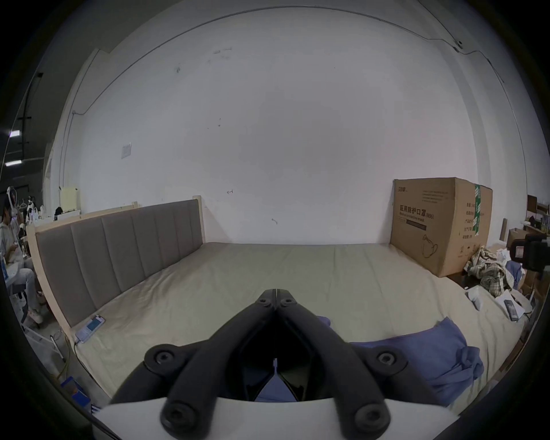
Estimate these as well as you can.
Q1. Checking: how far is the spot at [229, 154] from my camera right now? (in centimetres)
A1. 113.4 cm

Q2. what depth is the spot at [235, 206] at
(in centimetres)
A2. 120.1 cm

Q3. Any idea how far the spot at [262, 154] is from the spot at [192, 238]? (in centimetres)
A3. 78.7 cm

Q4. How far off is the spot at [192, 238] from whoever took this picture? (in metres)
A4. 1.074 m

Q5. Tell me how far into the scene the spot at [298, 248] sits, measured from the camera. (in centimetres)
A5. 107.6 cm

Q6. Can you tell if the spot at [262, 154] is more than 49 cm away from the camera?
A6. yes

